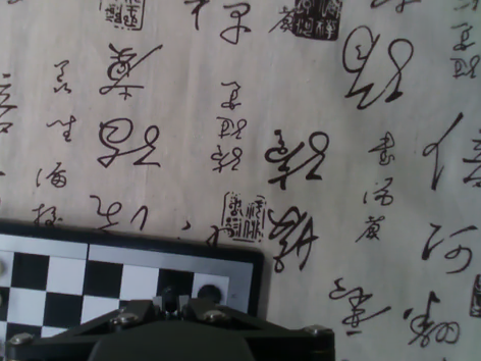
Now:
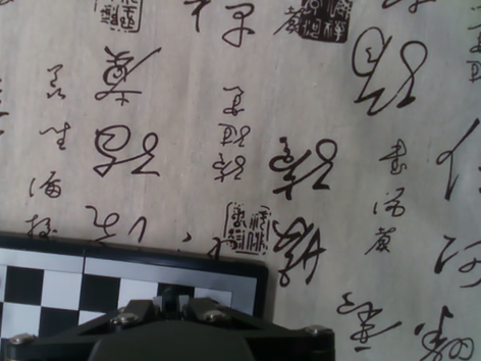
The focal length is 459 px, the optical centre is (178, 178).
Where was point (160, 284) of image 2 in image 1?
[161, 269]
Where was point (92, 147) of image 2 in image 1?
[96, 139]
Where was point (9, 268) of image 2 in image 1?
[16, 254]
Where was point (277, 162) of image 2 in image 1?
[272, 154]
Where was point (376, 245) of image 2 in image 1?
[366, 233]
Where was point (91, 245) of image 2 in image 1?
[94, 233]
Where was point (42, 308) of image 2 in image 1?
[47, 293]
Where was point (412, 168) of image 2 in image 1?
[399, 159]
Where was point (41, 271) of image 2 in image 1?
[46, 257]
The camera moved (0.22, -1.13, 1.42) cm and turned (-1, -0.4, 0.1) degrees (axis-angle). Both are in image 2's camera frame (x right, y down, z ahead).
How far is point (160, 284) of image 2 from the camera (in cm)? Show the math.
Same point in image 1: (161, 269)
Lens distortion: small
Corrected for the turn = (161, 269) rotated by (1, 0.4, -0.1) degrees = (164, 261)
Shift in y = 261 - 284 = -23 px
Pixels from centre = 261 - 178 = 83 px
Depth = (focal length · move down - pixels from centre · move ahead) / shift = (459 · (-1.13) - 83 · 1.42) / (-23) = (-518.67 - 117.86) / (-23) = -636.53 / (-23) = 27.7 cm
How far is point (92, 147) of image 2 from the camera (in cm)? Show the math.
Same point in image 1: (96, 139)
Lens distortion: small
Corrected for the turn = (96, 139) rotated by (1, 0.4, -0.1) degrees = (99, 131)
Shift in y = 131 - 147 = -16 px
Pixels from centre = 131 - 178 = -47 px
Depth = (focal length · move down - pixels from centre · move ahead) / shift = (459 · (-1.13) - (-47) · 1.42) / (-16) = (-518.67 - (-66.74)) / (-16) = -451.93 / (-16) = 28.2 cm
